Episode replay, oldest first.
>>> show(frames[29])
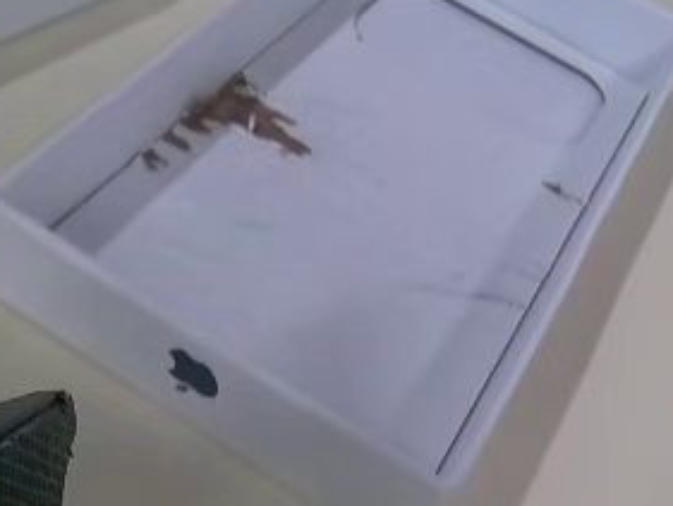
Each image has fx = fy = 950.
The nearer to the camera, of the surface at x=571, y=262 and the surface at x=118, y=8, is the surface at x=571, y=262.
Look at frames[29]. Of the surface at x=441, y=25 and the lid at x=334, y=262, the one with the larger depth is the surface at x=441, y=25.
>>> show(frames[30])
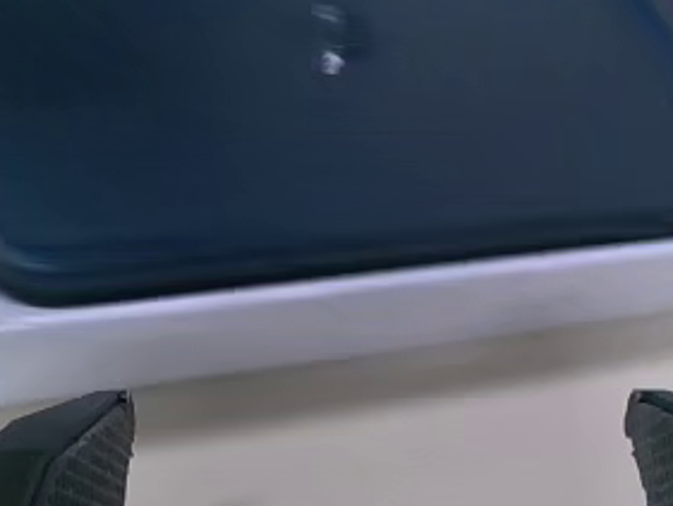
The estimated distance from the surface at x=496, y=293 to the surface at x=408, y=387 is 0.019 m.
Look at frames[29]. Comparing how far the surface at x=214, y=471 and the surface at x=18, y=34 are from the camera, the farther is the surface at x=18, y=34.
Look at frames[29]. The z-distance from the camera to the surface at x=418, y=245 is 0.234 m.
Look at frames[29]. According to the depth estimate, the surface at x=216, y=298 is 0.205 m from the camera.
